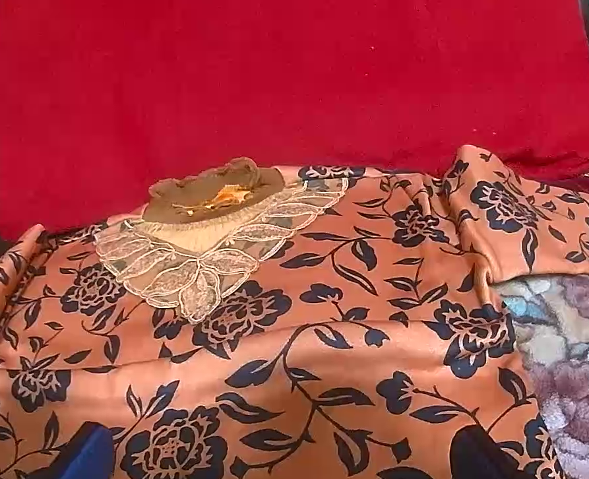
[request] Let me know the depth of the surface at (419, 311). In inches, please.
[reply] 10.5 in.
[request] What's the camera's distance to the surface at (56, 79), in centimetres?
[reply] 41.4 cm.
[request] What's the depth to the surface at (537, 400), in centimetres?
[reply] 21.3 cm.
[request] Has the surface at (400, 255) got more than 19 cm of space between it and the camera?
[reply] Yes.
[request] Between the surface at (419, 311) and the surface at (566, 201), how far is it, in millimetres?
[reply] 233 mm.
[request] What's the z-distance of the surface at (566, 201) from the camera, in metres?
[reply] 0.353 m.
